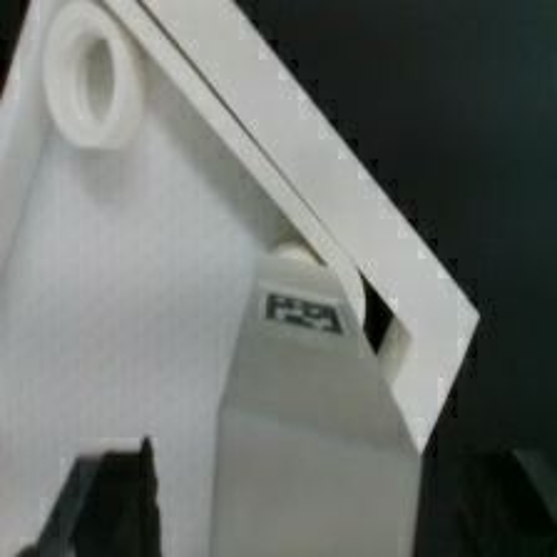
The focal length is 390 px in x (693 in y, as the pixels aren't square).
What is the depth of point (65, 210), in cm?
18.9
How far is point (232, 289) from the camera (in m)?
0.19
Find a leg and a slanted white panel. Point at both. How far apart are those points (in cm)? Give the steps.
Leg: pixel (299, 436), depth ≈ 5.9 cm
Slanted white panel: pixel (100, 274), depth ≈ 19.1 cm
Gap in the image plane ≈ 9.2 cm
Depth gap = 19.1 - 5.9 = 13.2 cm
Straight-line distance = sqrt(gap in the image plane^2 + depth gap^2) = sqrt(9.2^2 + 13.2^2) = 16.1 cm
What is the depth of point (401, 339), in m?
0.17
